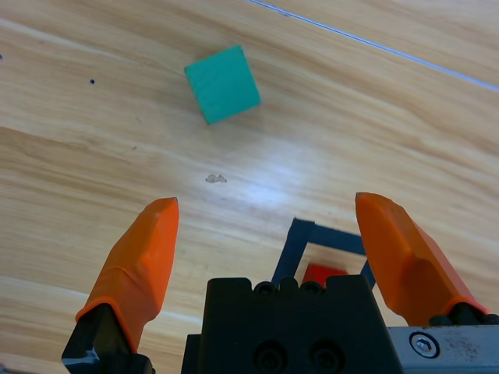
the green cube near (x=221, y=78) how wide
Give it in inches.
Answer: About 1.5in
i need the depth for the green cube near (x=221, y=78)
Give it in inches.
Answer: About 7.8in
